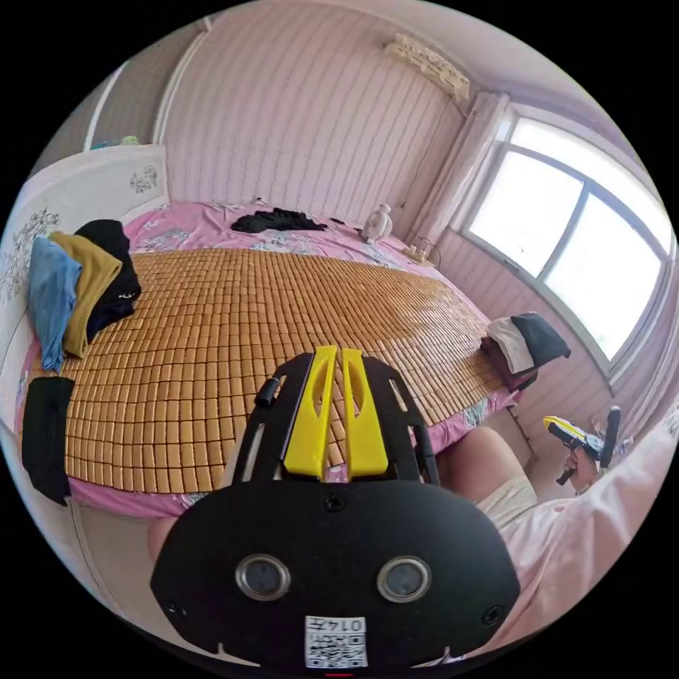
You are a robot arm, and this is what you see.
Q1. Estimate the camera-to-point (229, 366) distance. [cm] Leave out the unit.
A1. 42.1

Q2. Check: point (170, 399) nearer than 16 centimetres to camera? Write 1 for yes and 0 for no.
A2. 0

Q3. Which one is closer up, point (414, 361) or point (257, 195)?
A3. point (414, 361)

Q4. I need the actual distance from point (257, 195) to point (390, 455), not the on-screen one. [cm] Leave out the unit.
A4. 236.5

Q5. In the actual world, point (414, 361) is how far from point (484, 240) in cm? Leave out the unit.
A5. 226.5

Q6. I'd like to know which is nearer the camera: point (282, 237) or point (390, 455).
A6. point (390, 455)

